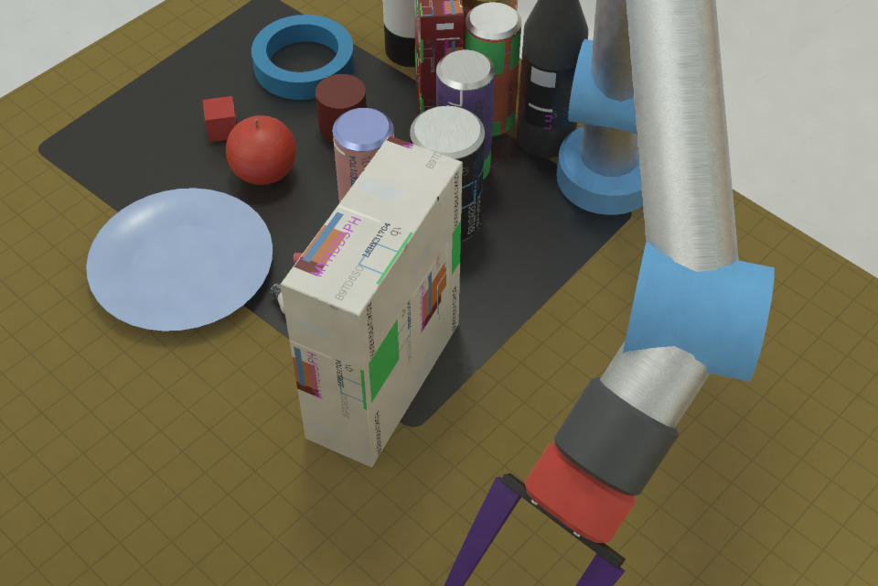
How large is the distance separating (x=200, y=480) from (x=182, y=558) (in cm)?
7.0

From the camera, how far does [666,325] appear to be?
2.473 feet

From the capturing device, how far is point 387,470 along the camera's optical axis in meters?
1.012

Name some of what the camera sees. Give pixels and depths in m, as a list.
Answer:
- can (501,48): 1.152 m
- block (219,117): 1.221 m

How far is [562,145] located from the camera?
3.922 feet

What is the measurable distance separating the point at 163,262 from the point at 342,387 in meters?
0.293

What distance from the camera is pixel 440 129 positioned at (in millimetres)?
1081

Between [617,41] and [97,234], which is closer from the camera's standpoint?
[617,41]

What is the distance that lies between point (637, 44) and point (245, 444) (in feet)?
1.549

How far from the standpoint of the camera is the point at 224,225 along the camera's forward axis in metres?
1.163

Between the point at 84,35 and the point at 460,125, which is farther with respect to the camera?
the point at 84,35

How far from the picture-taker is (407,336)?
0.970 metres

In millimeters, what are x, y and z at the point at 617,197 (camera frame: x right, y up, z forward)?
(168, 90, 1158)

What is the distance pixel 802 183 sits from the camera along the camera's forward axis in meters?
2.491

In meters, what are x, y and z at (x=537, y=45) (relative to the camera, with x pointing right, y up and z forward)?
(0.090, 0.226, 1.124)

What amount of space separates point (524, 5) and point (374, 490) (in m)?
2.025

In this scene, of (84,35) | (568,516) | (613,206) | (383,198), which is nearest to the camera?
(568,516)

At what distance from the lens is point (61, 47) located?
8.998 feet
